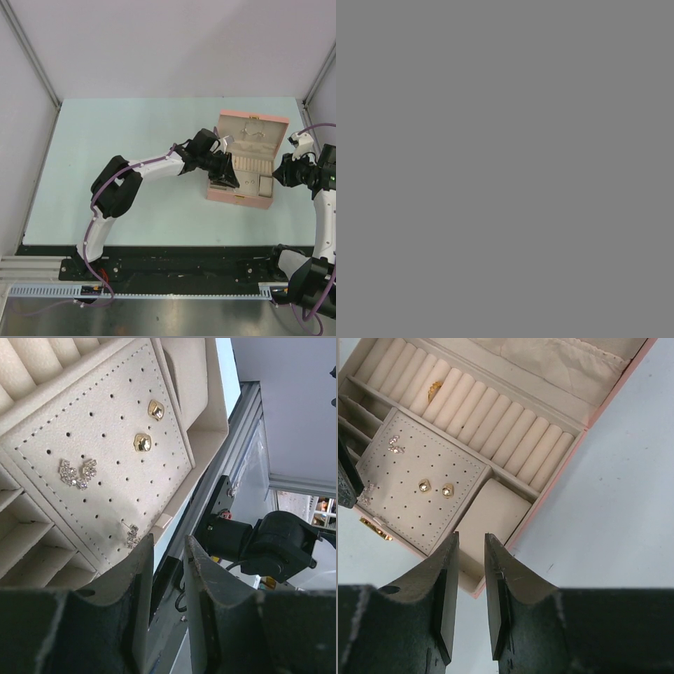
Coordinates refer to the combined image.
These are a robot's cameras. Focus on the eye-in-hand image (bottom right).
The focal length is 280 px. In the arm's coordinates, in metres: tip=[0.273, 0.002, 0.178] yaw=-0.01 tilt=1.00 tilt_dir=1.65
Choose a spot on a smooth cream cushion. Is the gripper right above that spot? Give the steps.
Smooth cream cushion: at (491, 509)
Spot straight below the gripper: (493, 538)
Gap right in the picture ≈ 0.005 m
Gap up in the picture ≈ 0.025 m
Picture right, in the arm's axes = (cos(yaw), sin(yaw)) = (cos(-0.01), sin(-0.01)) = (1.000, -0.010)
Picture up, in the arm's axes = (-sin(yaw), cos(yaw)) = (0.010, 1.000)
Move = gap right · picture right + gap up · picture up = 0.005 · (1.000, -0.010) + 0.025 · (0.010, 1.000) = (0.005, 0.025) m
Goal = tip + move = (0.273, 0.002) + (0.005, 0.025) = (0.278, 0.027) m
Length of the move = √(0.005² + 0.025²) = 0.025 m
Lined up (within 0.02 m)? 0.025 ≥ 0.02, so no
